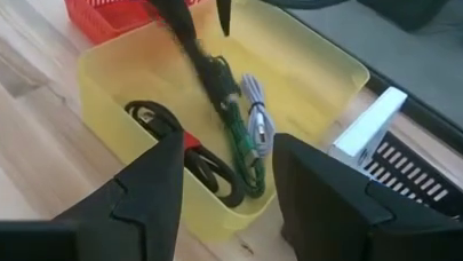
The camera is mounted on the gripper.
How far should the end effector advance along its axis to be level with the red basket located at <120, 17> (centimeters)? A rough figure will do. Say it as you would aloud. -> Thirty-six centimetres.
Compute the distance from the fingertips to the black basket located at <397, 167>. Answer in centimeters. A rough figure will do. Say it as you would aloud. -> Thirty-one centimetres.
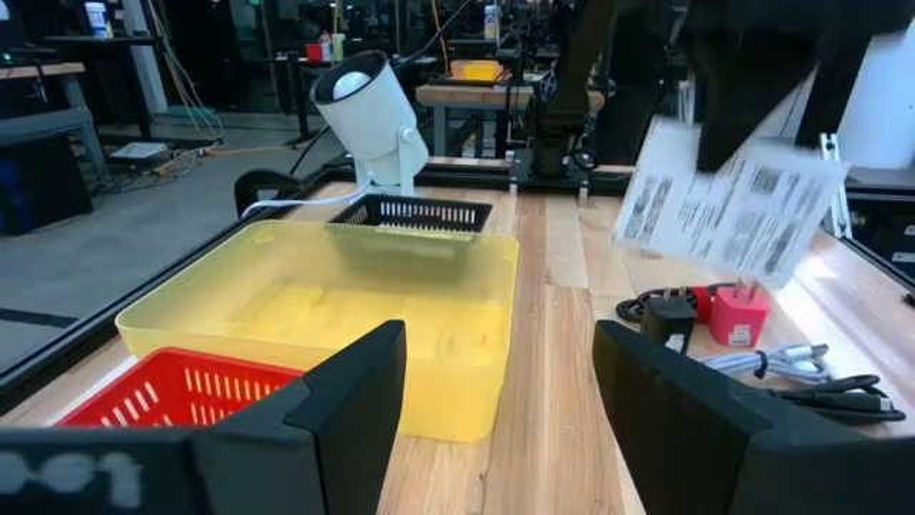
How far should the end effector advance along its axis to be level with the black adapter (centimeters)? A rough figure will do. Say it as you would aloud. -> Twenty-two centimetres.
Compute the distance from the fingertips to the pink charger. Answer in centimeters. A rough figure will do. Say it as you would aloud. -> Thirty-four centimetres.
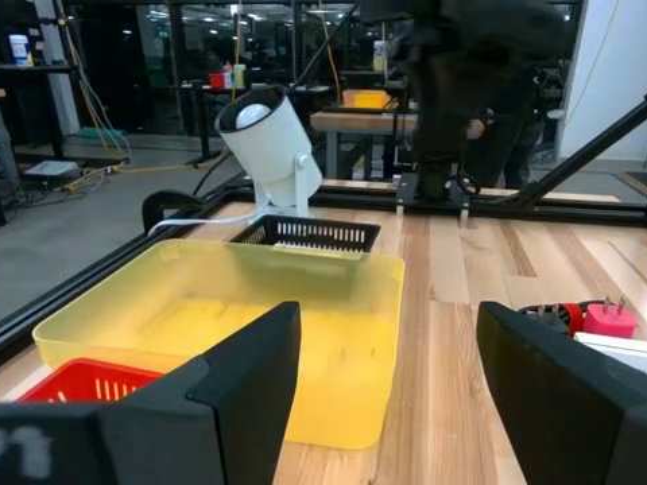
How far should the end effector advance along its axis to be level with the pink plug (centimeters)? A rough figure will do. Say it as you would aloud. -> Twenty-four centimetres.
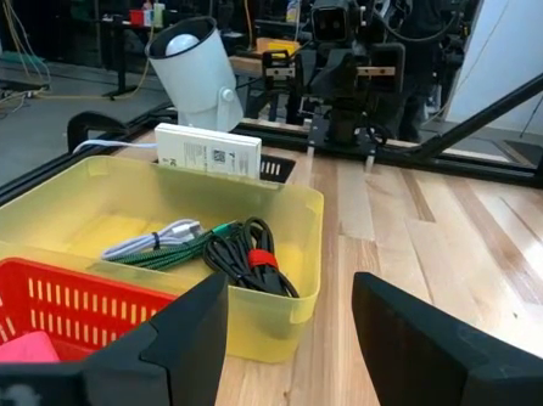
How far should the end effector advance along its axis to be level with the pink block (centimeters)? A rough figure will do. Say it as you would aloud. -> Nine centimetres.
